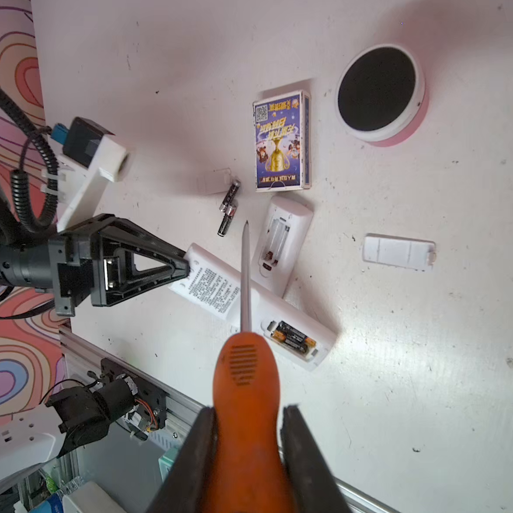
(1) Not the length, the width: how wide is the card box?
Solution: 0.060 m
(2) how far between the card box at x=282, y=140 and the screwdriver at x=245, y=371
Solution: 0.257 m
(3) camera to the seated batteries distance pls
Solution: 0.298 m
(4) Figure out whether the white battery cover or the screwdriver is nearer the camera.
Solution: the screwdriver
